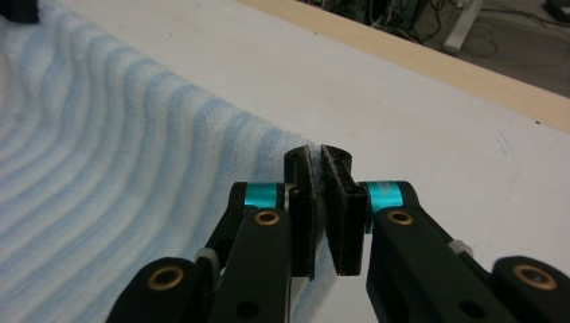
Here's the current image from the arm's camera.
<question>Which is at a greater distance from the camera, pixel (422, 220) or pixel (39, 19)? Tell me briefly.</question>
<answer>Looks like pixel (39, 19).</answer>
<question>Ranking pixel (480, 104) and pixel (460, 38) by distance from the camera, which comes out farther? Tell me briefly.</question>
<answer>Pixel (460, 38).</answer>
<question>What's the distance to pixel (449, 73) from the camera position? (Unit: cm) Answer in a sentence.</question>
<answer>It's roughly 25.6 cm from the lens.</answer>
